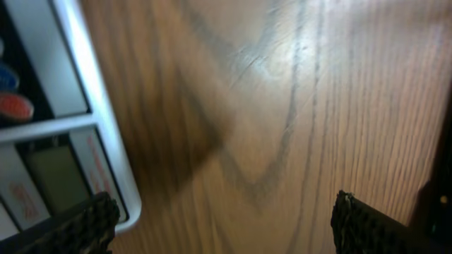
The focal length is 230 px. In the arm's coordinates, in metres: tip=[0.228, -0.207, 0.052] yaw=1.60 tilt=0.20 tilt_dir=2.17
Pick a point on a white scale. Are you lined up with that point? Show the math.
White scale: at (65, 162)
Going straight down, the gripper lands at: (209, 144)
Gap right in the picture ≈ -0.081 m
Gap up in the picture ≈ 0.002 m
Picture right, in the arm's axes = (cos(yaw), sin(yaw)) = (cos(1.60), sin(1.60)) = (-0.029, 1.000)
Picture up, in the arm's axes = (-sin(yaw), cos(yaw)) = (-1.000, -0.029)
Move = gap right · picture right + gap up · picture up = -0.081 · (-0.029, 1.000) + 0.002 · (-1.000, -0.029) = (0.000, -0.081) m
Target = tip + move = (0.228, -0.207) + (0.000, -0.081) = (0.228, -0.288) m
Length of the move = √(0.000² + (-0.081)²) = 0.081 m
Lined up (within 0.02 m)? 0.081 ≥ 0.02, so no
